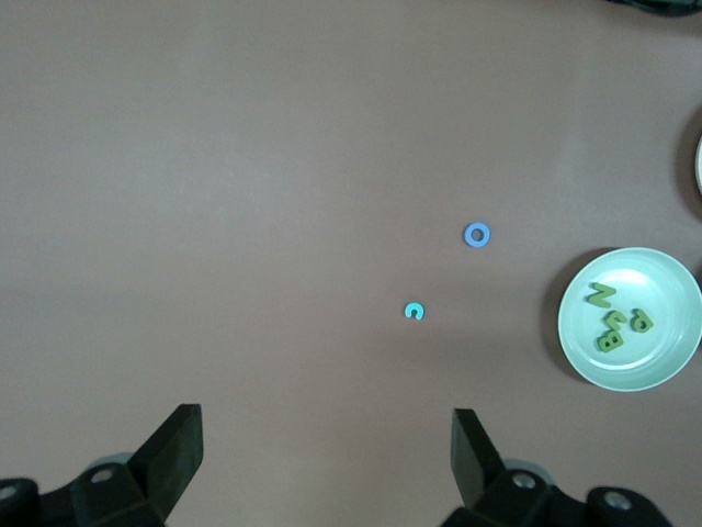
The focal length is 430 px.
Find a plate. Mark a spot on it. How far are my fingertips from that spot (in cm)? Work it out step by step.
Where the fingertips would meet: at (327, 429), depth ≈ 16.4 cm
Plate: at (637, 293), depth ≈ 58.6 cm
Ahead = object depth − fingertip depth = 58.6 − 16.4 = 42.2 cm
Right of the fingertips ≈ 40.4 cm
Down from the fingertips ≈ -2.7 cm
Distance = √(ahead² + right² + down²) = √(42.2² + 40.4² + (-2.7)²) = 58.5 cm
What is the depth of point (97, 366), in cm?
60.1
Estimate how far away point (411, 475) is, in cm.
61.5
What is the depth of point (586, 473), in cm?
61.6
